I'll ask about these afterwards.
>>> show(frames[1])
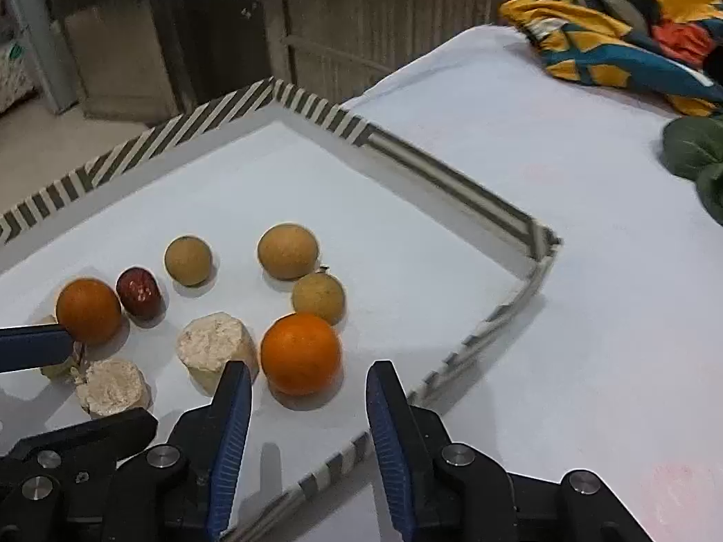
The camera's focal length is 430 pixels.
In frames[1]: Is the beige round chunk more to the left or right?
left
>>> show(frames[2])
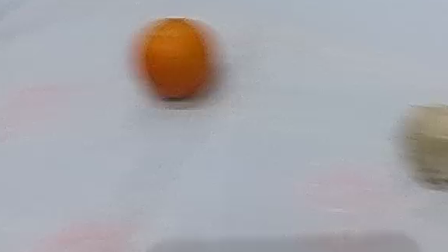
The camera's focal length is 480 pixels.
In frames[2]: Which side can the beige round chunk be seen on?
right
